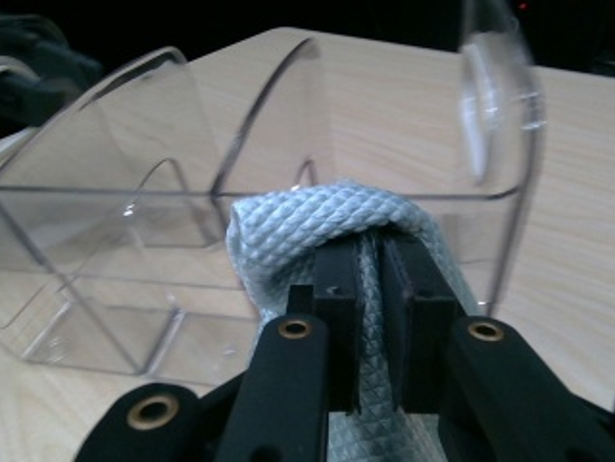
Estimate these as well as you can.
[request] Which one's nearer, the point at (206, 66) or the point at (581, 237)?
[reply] The point at (581, 237).
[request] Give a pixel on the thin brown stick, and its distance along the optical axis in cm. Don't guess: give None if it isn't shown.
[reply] None
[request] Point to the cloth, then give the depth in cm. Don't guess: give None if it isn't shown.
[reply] (321, 218), 9 centimetres
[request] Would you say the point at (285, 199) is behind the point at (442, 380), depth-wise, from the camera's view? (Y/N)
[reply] Y.
